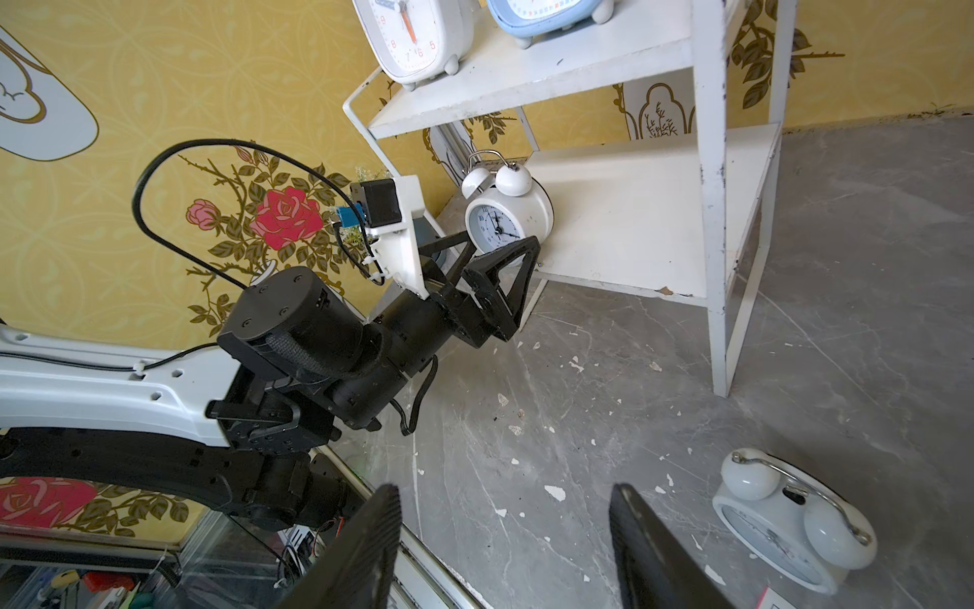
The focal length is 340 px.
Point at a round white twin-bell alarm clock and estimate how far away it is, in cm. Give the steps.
Position in the image: (509, 214)
Edges: (468, 204), (544, 189)
Apparent size = √((544 − 468)² + (204 − 189)²) = 77 px
True size ≈ 7.5 cm
Distance = focal length × true size / apparent size = 340 × 7.5 / 77 = 33.1 cm
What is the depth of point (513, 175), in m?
0.311
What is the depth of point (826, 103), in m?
0.502
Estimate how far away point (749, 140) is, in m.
0.329
